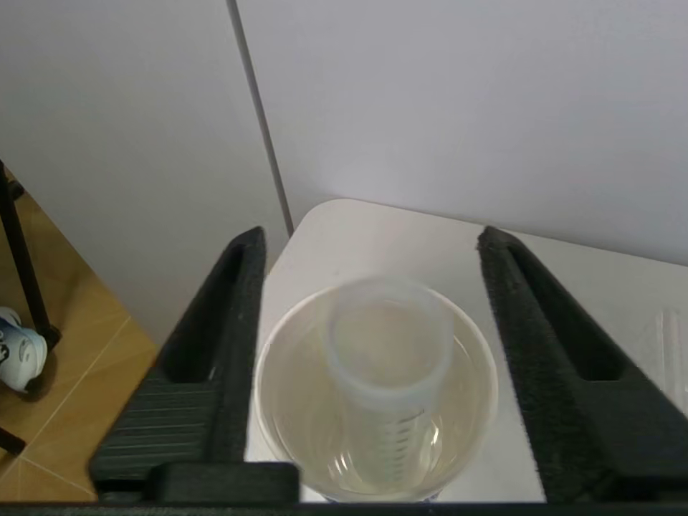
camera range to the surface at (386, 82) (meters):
0.27
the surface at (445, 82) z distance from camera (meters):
0.26
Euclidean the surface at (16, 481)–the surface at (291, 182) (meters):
1.08
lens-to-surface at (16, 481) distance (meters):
1.00
